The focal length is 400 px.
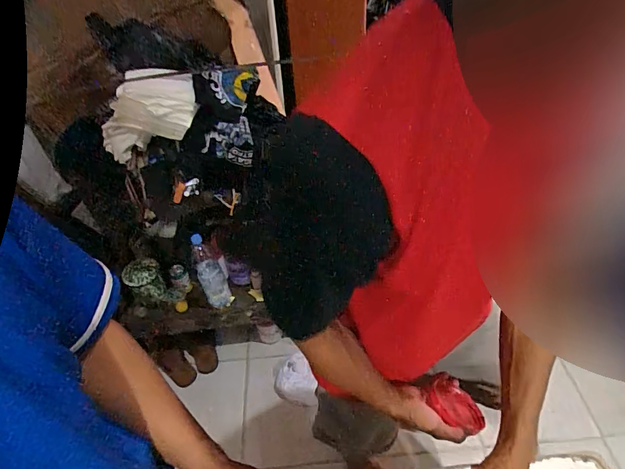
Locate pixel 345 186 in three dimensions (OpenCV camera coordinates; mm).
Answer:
(101, -147, 1223)

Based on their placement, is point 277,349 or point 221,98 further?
point 277,349

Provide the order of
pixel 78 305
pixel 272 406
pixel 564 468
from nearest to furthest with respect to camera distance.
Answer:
pixel 78 305 < pixel 564 468 < pixel 272 406

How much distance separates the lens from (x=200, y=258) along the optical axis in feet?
4.389

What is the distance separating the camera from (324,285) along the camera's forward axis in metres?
1.464

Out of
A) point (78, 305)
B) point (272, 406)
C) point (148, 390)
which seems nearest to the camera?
point (78, 305)

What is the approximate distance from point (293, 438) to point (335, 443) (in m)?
0.555

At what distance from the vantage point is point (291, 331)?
60.66 inches

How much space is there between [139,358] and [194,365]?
120.9cm

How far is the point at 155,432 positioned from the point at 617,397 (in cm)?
158.3

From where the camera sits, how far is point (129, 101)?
105.9cm

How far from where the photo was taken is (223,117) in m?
1.185

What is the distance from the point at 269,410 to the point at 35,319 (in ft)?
3.959

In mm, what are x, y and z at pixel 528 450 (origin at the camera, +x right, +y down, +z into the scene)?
(289, 289, 531)

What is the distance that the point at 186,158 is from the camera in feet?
3.991

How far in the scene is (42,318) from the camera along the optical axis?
15.68 inches

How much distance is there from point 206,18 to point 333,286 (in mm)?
962

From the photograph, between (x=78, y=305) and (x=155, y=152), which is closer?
(x=78, y=305)

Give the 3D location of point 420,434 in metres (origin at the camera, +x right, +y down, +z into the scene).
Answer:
(0.338, 0.627, 1.242)

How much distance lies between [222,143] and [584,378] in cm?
148.9

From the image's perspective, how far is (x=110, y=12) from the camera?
1194 millimetres

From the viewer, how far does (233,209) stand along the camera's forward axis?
1.276m

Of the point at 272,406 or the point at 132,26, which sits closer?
the point at 132,26
